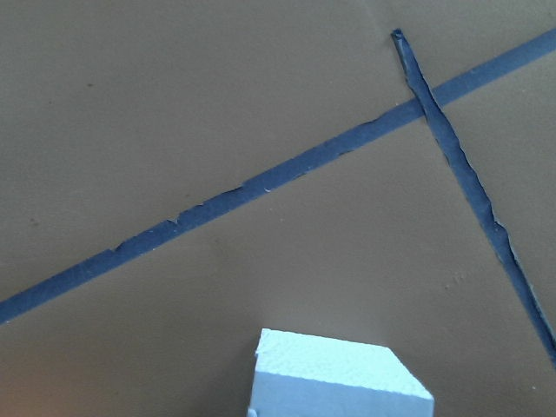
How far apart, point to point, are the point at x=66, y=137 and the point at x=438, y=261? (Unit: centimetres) Best guess: 18.8 cm.
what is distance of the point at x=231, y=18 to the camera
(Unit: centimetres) The camera is 19.7 cm from the point at x=231, y=18.
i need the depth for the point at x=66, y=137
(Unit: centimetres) Close to 19.6 cm.
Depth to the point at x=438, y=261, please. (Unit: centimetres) 19.0 cm, roughly.
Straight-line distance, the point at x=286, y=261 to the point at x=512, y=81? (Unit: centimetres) Around 13.9 cm.
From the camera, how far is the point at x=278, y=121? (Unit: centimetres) I'd estimate 19.5 cm.
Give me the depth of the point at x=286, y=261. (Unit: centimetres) Roughly 19.1 cm from the viewpoint.
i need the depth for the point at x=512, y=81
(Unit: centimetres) I'd say 19.4 cm.
